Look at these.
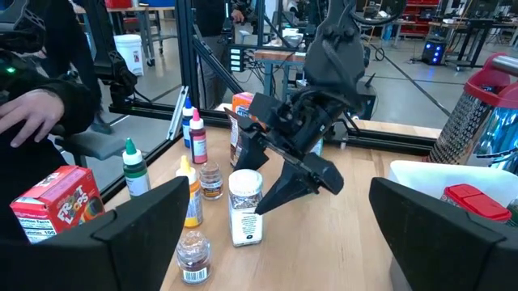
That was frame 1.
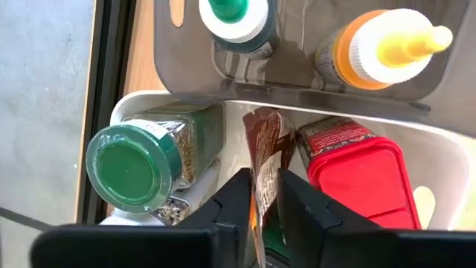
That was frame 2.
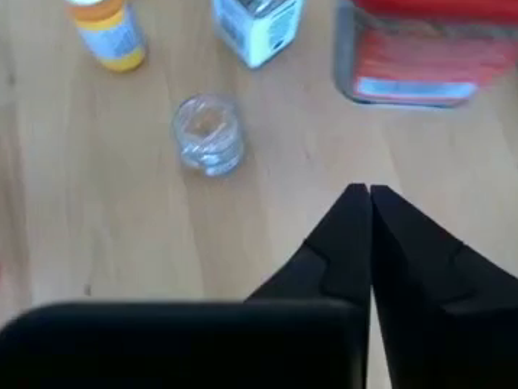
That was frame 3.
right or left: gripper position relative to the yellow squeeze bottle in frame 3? Right
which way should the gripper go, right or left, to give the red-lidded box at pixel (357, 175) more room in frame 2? Left
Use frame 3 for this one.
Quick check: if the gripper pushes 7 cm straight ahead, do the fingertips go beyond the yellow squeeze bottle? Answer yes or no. No
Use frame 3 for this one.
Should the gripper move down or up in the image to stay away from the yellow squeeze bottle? Down
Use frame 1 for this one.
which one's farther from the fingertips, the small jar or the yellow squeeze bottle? The yellow squeeze bottle
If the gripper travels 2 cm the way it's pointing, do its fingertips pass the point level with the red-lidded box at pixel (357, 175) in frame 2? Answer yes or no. Yes
